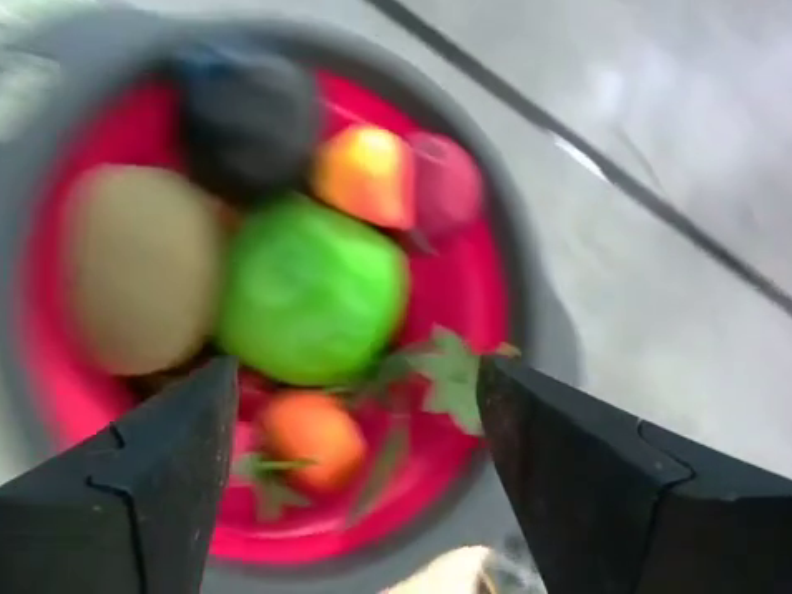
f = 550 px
If you flipped this picture across its vertical axis, on which side of the tan fruit @ (x=145, y=267) would the green apple be: left or right?
A: right
B: left
B
Would a small rightward step of the gripper, as seen by the wrist camera, shrink its side-to-side gap to the tan fruit @ (x=145, y=267)?
A: no
B: yes
A
